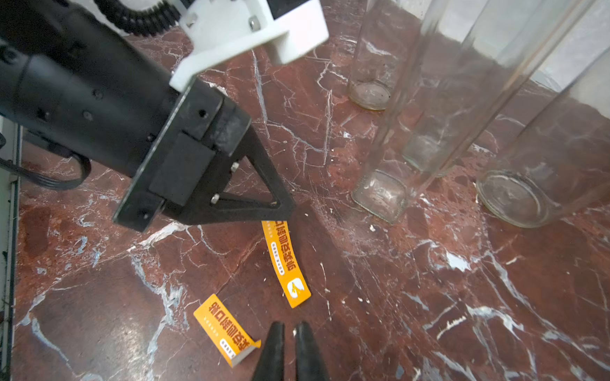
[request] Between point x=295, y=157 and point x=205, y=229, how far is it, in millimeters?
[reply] 124 millimetres
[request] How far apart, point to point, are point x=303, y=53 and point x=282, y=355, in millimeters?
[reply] 133 millimetres
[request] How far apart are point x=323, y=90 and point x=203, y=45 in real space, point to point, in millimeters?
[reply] 263 millimetres
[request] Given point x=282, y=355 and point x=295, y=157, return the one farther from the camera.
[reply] point x=295, y=157
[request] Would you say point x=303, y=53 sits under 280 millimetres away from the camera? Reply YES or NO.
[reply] YES
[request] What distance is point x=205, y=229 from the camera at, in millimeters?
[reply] 215 millimetres
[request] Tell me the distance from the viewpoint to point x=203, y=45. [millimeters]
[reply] 115 millimetres
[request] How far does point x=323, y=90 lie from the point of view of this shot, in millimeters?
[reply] 356 millimetres
